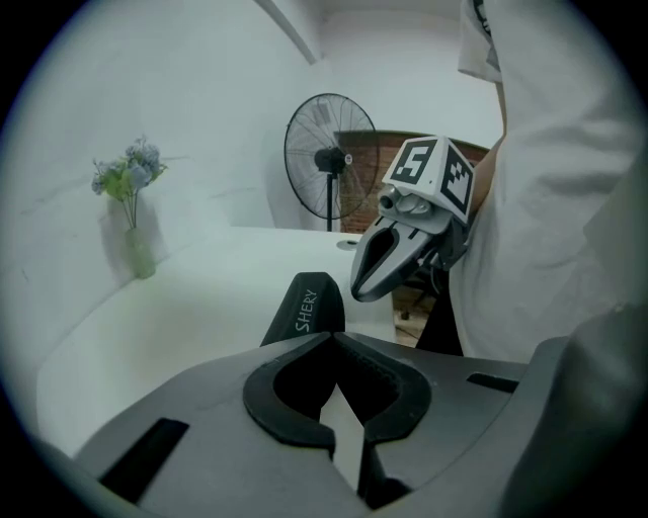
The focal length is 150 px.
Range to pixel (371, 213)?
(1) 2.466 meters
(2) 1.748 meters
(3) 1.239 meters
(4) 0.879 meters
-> 2
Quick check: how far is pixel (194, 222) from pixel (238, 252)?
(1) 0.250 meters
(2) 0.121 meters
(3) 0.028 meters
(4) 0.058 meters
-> 1
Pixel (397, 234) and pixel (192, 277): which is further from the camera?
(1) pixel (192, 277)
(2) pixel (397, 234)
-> 1
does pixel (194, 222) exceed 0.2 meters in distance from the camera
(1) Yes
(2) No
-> 1
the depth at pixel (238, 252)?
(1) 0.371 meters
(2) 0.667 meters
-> 1
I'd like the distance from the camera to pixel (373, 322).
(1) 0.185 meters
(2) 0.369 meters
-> 1
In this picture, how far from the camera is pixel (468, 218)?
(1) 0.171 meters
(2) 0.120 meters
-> 2
